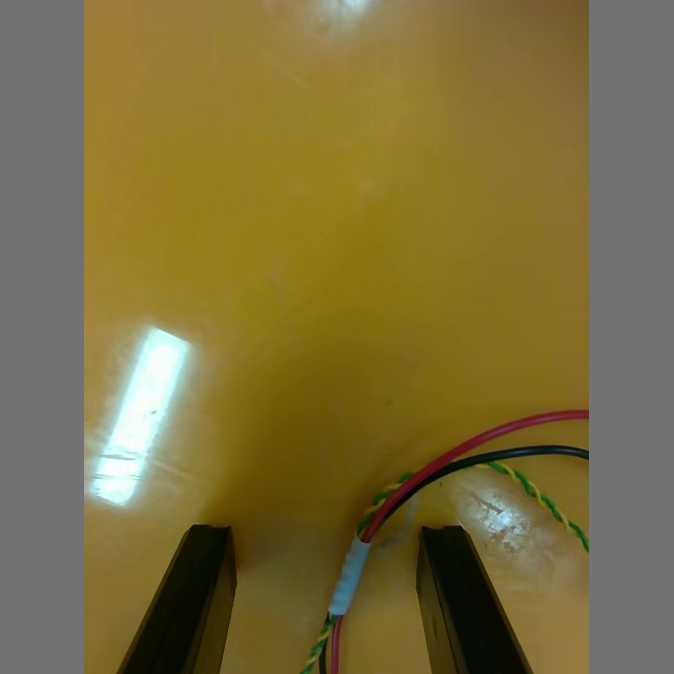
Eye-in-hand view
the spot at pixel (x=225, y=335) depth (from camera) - 9.0 cm
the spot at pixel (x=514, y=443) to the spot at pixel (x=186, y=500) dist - 8.0 cm
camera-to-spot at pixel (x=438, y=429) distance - 9.5 cm
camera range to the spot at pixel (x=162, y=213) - 8.4 cm
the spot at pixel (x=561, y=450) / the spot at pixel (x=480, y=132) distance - 7.3 cm
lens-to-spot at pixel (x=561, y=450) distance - 9.6 cm
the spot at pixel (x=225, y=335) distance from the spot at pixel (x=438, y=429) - 5.2 cm
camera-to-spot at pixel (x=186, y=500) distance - 10.1 cm
